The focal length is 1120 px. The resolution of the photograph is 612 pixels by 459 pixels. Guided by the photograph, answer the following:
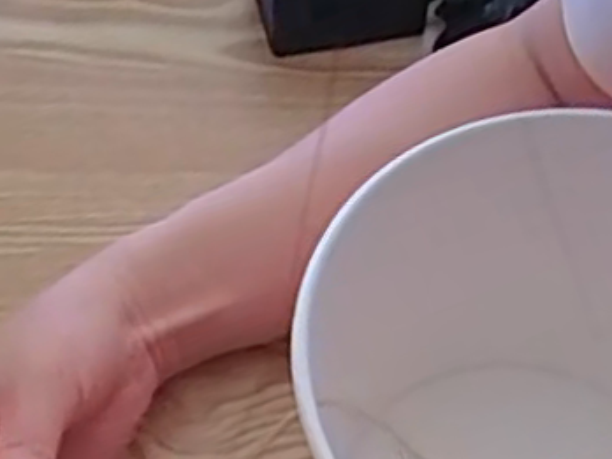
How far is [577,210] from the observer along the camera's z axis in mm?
433

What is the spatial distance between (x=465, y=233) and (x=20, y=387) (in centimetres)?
18.2

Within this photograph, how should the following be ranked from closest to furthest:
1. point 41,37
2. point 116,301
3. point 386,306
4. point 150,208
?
1. point 116,301
2. point 386,306
3. point 150,208
4. point 41,37

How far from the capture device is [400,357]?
16.67 inches

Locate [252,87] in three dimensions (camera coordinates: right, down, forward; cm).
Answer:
(-2.5, -6.7, 52.1)

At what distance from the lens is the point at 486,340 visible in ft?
1.40

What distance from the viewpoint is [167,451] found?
41.0 cm

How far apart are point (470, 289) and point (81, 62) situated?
0.710 ft

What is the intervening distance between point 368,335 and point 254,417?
0.05 metres

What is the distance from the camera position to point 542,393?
42.3 cm

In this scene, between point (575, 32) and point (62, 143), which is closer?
point (575, 32)

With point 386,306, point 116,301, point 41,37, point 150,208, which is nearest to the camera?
point 116,301

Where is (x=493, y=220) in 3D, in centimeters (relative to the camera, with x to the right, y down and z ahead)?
(7.1, -0.3, 43.1)

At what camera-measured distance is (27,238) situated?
1.515 feet

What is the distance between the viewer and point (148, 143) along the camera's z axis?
49.3 cm

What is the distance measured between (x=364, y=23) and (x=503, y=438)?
208 millimetres

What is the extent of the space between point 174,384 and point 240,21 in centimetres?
20.3

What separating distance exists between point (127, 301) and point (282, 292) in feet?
0.19

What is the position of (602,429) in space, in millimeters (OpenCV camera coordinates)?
(108, 73, 419)

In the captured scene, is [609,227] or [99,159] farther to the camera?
[99,159]

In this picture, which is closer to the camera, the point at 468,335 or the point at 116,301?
the point at 116,301

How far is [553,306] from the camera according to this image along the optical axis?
0.43 metres

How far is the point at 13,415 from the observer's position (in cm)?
32.5
